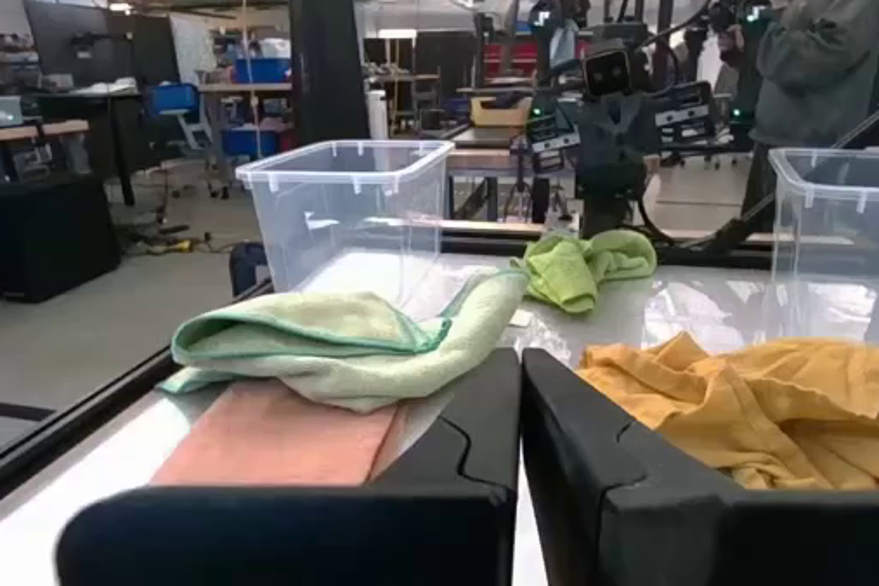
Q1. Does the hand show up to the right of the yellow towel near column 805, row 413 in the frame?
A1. No.

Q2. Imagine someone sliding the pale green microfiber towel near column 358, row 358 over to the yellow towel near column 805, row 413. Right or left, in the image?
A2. right

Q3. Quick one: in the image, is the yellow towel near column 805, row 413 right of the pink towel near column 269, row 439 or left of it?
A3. right

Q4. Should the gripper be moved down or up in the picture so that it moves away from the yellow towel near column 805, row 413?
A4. up

